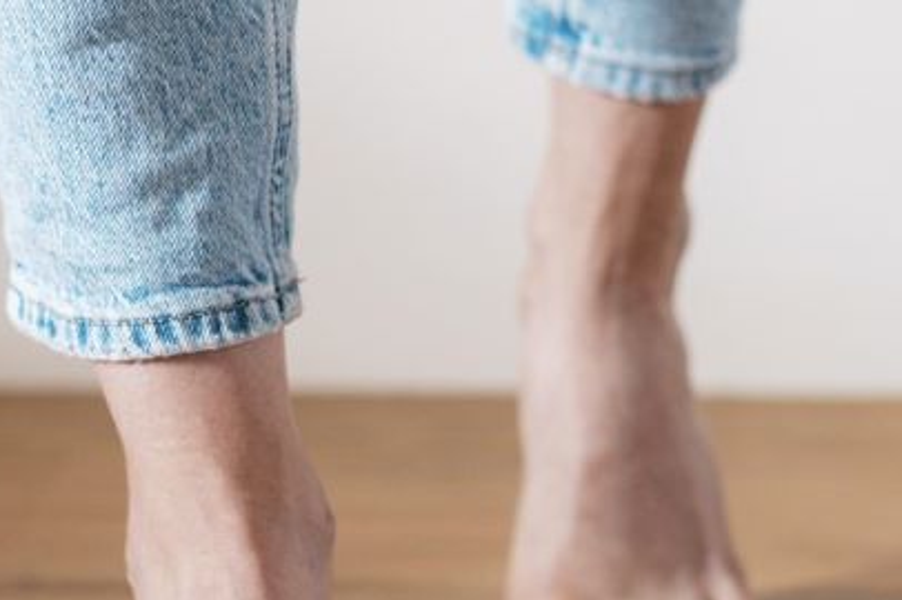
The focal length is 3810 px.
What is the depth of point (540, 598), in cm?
136.3
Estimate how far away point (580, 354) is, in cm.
137.9
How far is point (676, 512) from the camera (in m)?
1.38
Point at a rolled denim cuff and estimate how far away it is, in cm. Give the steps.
Pixel: (154, 327)
Endpoints: (18, 330), (301, 314)
Size in the image = √((301 − 18)² + (330 − 314)²) = 283 px
Physical size ≈ 8.1 cm
Depth = focal length × physical size ÷ size in the image = 3810 × 8.1 ÷ 283 = 109.0 cm
